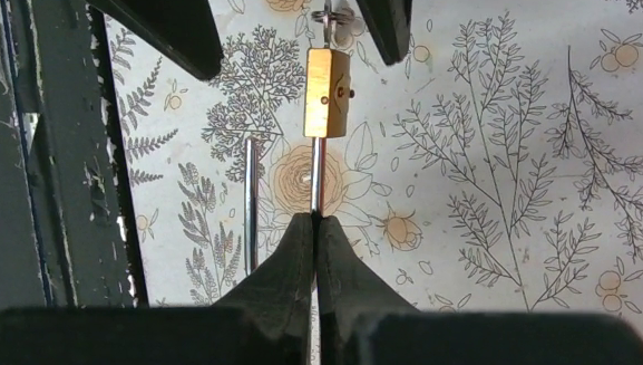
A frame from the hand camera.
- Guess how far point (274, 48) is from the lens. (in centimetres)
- 26.0 cm
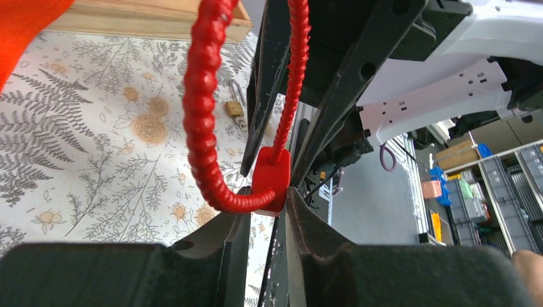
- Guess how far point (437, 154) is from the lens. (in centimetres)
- 428.2 cm
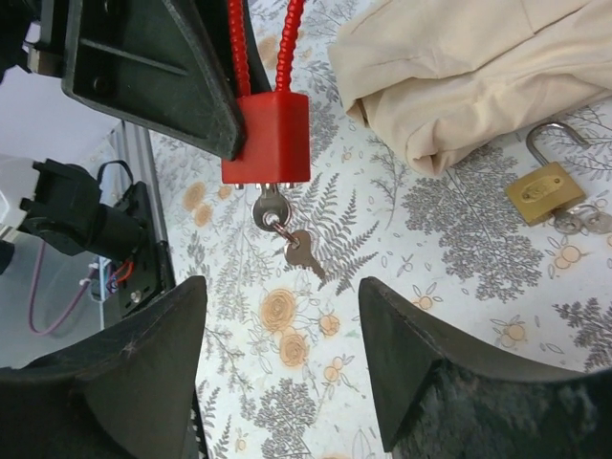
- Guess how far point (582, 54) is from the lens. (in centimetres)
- 26.2 cm
